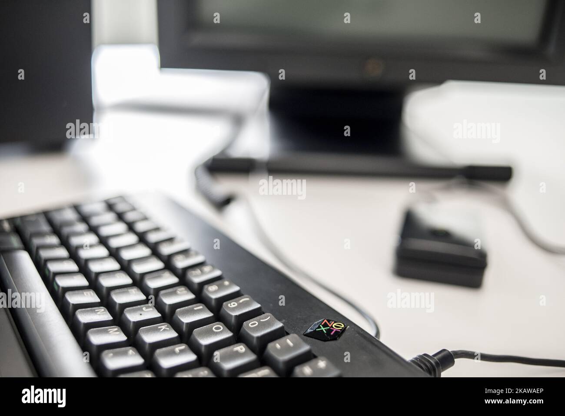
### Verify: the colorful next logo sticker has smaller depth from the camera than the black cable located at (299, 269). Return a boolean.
True

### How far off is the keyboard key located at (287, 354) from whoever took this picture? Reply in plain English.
Close to 28.7 cm.

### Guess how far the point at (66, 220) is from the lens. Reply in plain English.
The depth is 37.4 cm.

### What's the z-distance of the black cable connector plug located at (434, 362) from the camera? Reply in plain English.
It's 31.9 cm away.

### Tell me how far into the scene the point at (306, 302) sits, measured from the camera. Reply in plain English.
About 32.5 cm from the camera.

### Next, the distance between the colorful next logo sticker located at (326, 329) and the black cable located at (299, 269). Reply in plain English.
~9.0 cm

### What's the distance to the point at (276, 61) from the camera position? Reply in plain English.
49.0 cm or so.

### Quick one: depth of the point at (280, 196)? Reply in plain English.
Maybe 47.8 cm.

